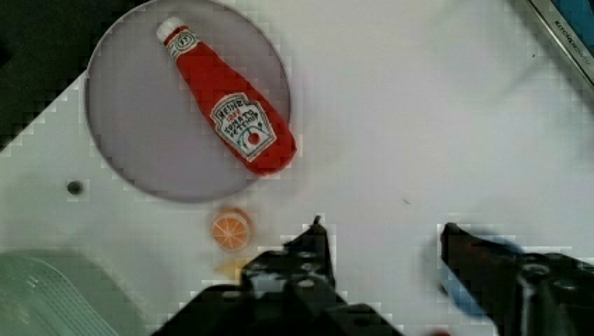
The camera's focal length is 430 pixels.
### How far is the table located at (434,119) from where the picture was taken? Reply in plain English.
0.543m.

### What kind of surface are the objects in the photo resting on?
The objects are resting on a smooth, white, table-like surface.

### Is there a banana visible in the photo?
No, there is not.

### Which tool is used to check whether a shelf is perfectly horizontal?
A spirit level.

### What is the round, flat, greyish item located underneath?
It is underneath the red bottle with the white cap.

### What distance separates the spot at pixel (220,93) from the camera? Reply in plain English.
Depth: 0.475m.

